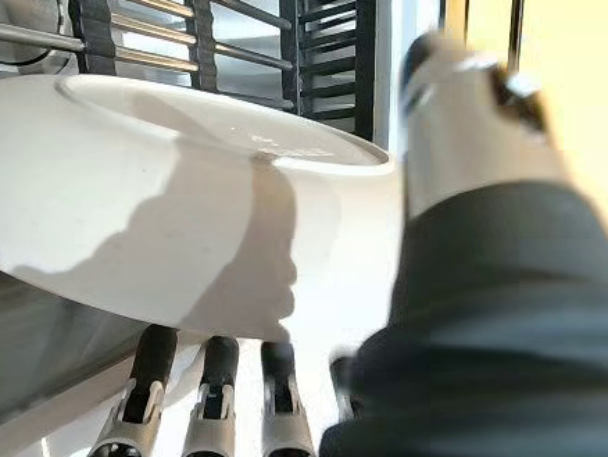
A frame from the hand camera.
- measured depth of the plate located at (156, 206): 0.08 meters
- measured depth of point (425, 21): 0.33 meters
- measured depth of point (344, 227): 0.09 meters
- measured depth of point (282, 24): 0.33 meters
